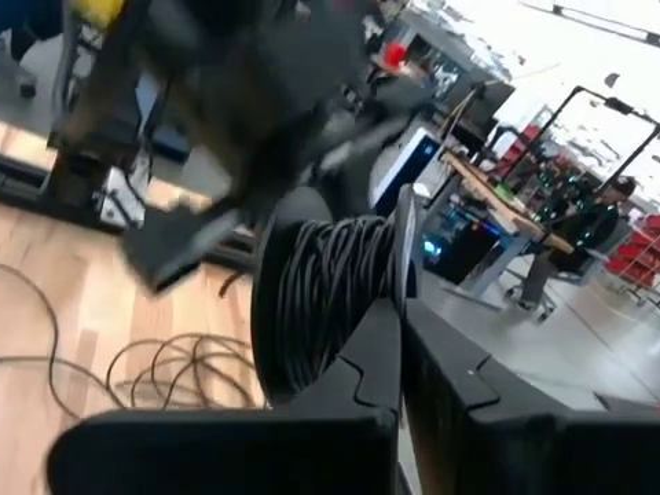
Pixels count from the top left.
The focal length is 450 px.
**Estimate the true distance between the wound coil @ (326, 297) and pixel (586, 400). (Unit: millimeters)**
~3531mm.

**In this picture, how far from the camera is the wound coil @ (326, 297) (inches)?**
~4.2in.

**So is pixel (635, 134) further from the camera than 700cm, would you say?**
No.

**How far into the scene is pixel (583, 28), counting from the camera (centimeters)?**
~414.2cm.

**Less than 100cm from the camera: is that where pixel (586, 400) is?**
No.

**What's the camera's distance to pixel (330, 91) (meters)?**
~0.197m.

